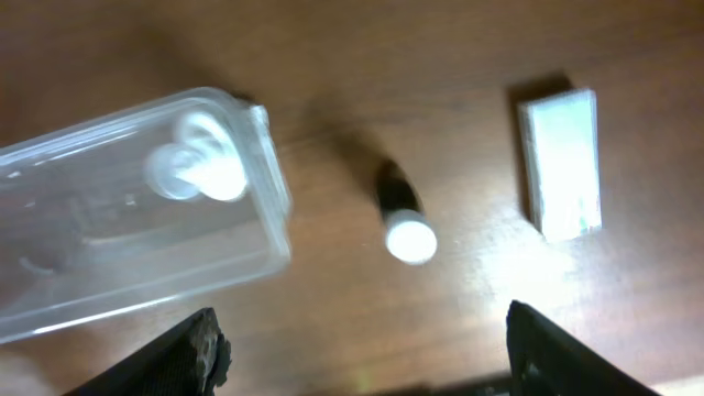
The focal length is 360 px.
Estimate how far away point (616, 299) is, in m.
0.38
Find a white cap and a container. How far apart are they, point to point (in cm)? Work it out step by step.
White cap: at (411, 241), depth ≈ 23.3 cm
Container: at (145, 201), depth ≈ 34.3 cm
Offset in the image plane ≈ 23.8 cm
Depth offset = 34.3 - 23.3 = 11.0 cm
Total distance = √(offset in the image plane² + depth offset²) = √(23.8² + 11.0²) = 26.2 cm
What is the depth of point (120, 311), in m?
0.39
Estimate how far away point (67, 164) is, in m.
0.33
